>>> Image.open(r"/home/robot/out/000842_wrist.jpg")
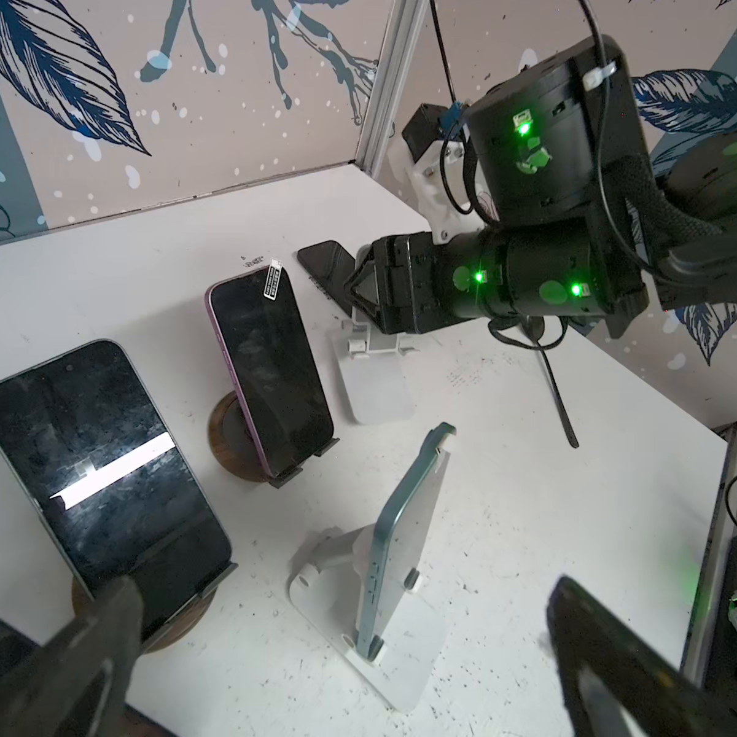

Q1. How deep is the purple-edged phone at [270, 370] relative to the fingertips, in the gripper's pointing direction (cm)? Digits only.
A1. 21.7

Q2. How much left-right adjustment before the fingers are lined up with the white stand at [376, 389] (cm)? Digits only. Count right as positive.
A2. 4.3

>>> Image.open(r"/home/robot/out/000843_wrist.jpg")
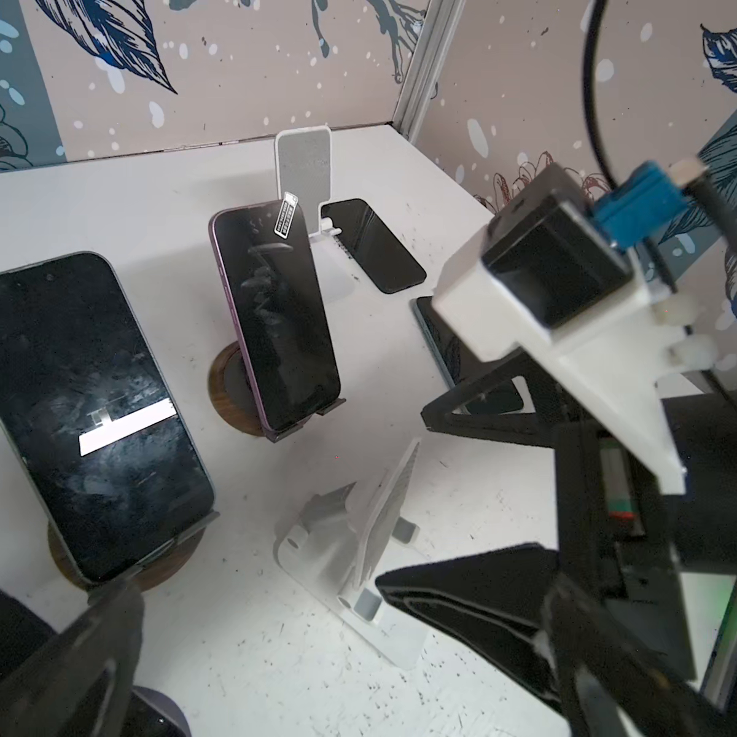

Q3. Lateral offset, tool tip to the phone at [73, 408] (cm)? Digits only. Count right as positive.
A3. -12.8

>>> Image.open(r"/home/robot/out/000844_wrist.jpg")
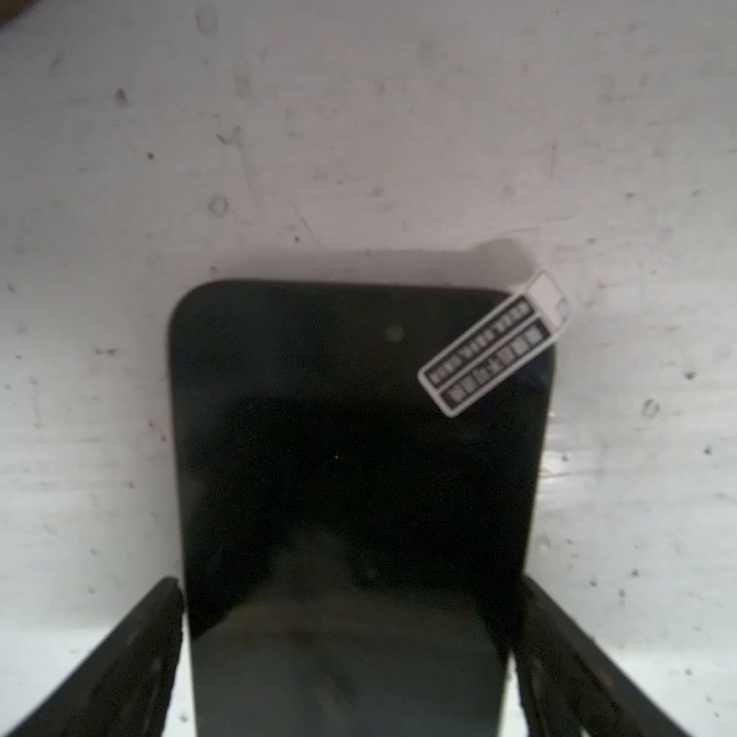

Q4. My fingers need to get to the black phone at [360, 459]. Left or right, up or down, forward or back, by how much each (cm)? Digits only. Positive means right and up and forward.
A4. [0.5, 3.5, 0.3]

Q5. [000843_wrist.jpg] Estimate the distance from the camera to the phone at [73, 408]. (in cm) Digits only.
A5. 20.2

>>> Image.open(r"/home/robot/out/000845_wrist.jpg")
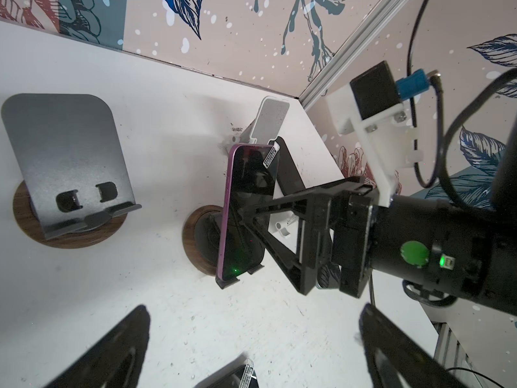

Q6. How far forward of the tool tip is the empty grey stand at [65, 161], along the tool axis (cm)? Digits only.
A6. 10.5

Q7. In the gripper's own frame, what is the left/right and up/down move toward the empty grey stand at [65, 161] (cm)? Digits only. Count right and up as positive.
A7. [-14.8, 2.8]

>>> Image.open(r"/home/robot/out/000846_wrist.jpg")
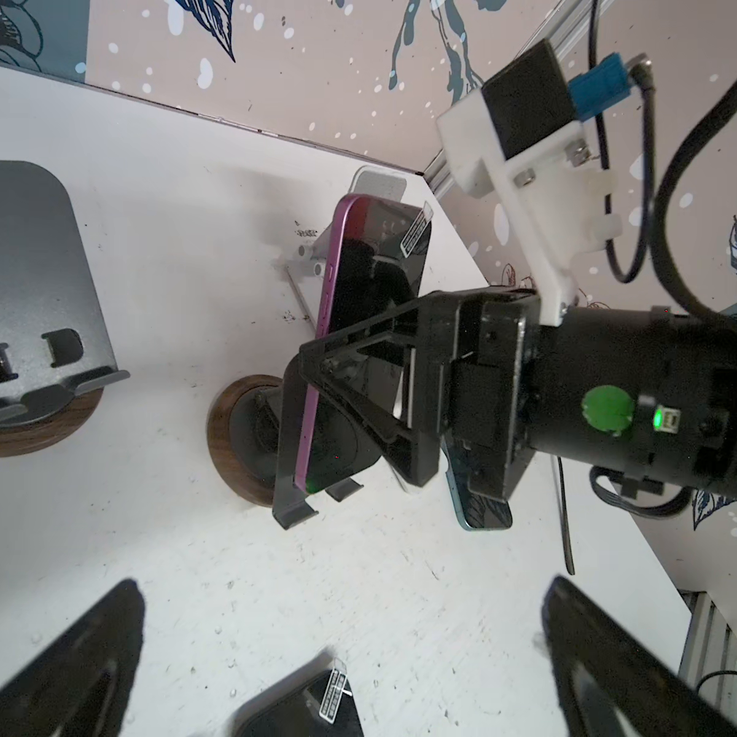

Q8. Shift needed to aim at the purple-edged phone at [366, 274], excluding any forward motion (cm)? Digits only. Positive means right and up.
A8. [1.5, 3.2]

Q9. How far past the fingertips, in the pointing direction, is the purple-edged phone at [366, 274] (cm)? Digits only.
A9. 13.4

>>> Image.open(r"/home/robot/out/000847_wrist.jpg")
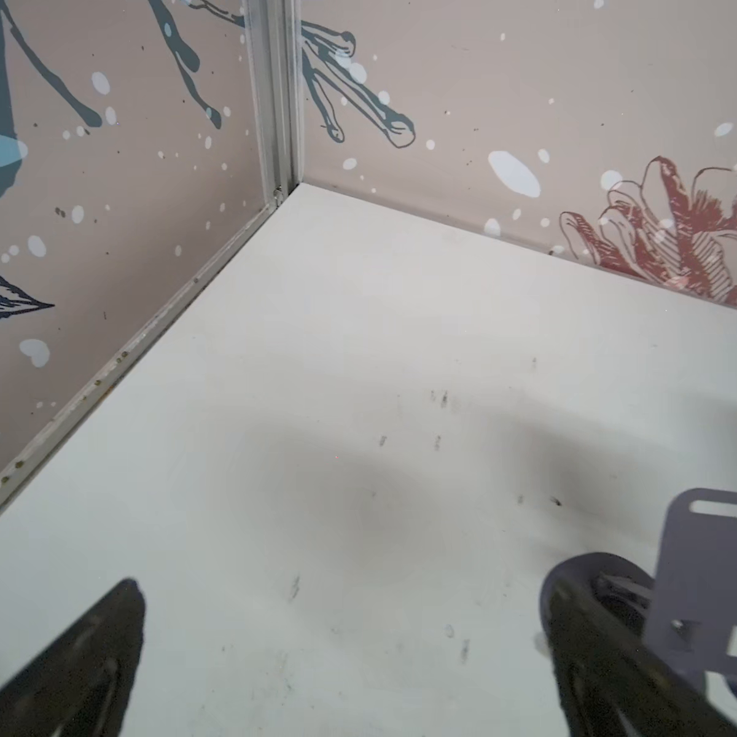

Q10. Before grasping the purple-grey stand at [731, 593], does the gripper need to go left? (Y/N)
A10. N

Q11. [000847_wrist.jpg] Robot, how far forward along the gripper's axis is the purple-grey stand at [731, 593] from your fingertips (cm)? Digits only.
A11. 5.0

